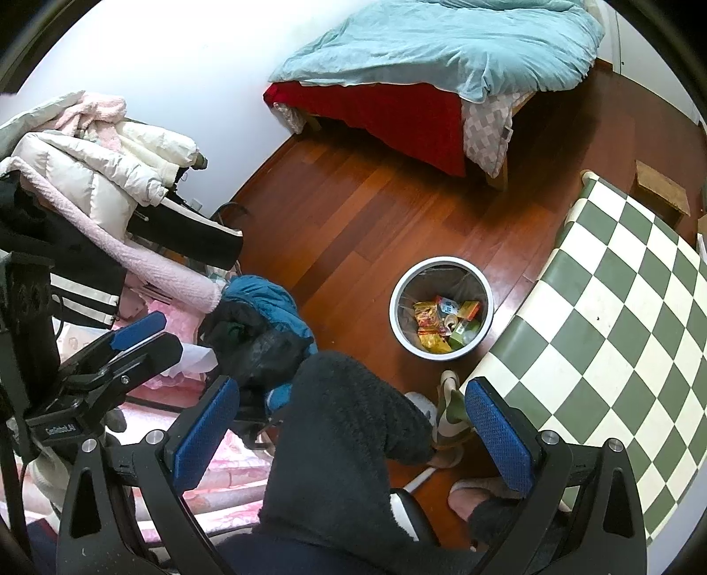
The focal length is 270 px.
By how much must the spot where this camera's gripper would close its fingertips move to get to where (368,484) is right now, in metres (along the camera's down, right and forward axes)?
(0.243, 0.025, 0.217)

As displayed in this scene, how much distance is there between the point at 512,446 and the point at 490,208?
40.74 inches

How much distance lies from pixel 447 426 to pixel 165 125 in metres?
1.915

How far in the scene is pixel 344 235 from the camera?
1167mm

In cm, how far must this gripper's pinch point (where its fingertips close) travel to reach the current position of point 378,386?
38.2

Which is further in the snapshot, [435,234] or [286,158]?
[286,158]

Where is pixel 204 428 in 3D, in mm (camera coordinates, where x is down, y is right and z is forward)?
(46, -52, 79)

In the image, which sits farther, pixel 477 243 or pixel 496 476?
pixel 477 243

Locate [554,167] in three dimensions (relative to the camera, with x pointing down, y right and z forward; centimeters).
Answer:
(-55.9, 86.0, 81.1)

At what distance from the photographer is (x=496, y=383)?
0.348m

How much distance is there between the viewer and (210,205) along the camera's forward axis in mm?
1632

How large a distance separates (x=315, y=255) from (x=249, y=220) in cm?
67.4

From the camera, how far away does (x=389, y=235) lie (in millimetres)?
1062

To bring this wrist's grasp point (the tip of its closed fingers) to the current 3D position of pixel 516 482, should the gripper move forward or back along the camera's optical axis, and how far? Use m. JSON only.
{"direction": "back", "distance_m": 0.069}

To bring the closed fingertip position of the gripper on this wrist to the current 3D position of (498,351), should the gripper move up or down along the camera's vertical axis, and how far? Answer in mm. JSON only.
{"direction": "down", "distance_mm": 41}

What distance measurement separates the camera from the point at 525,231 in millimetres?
806

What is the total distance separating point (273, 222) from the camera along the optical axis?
1441mm

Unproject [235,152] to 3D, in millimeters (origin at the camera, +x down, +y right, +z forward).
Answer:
(-982, -773, 1517)

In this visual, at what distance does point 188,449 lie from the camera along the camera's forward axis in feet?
0.216

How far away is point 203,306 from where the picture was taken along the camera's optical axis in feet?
2.524

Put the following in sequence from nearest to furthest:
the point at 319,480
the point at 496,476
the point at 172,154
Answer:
the point at 319,480
the point at 496,476
the point at 172,154

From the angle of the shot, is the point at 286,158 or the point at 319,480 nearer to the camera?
the point at 319,480

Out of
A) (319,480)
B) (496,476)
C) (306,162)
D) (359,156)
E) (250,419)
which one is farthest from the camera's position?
(306,162)

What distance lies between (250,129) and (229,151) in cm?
20.5

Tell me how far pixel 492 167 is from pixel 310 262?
83.7 centimetres

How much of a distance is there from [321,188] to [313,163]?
278mm

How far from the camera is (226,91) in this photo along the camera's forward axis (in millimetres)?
1187
